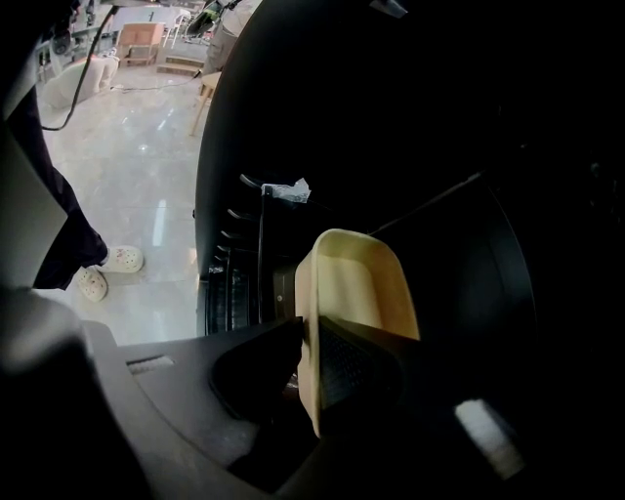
estimated depth of the point at column 194, row 132 - 73.4 cm
the point at column 192, row 134 depth value - 72.3 cm
front-most of the point at column 194, row 140, the point at column 201, row 189 - the point at column 201, row 189
the point at column 188, row 254 observed depth - 55.0 cm
direct distance the point at column 188, row 254–the point at column 201, row 189 - 59.3 cm
